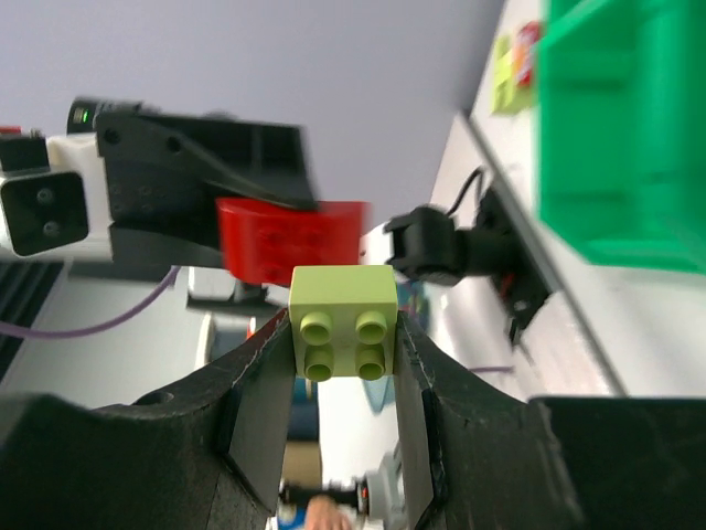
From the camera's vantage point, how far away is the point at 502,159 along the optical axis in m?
0.58

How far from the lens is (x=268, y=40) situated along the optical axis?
0.62 m

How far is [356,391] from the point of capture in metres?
1.50

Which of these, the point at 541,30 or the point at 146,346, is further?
the point at 146,346

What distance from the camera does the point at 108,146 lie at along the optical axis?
208 mm

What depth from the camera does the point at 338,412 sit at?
1917 mm

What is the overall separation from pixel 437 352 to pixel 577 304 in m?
0.38

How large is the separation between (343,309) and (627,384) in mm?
335

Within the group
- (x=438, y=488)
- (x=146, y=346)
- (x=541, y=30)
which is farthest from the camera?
(x=146, y=346)

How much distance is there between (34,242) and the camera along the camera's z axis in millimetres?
222

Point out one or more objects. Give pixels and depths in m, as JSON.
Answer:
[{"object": "green tray", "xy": [618, 144], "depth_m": 0.344}]

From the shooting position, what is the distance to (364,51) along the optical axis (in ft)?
2.11

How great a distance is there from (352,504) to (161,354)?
260.9cm

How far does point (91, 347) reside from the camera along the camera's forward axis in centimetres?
324.7

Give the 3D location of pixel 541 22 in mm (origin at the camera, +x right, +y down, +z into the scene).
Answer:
(187, -250, 446)

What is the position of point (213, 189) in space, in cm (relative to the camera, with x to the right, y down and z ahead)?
(-7.7, -3.8, 22.4)

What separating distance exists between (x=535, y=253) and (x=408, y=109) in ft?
1.17

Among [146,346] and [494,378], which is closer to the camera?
[494,378]
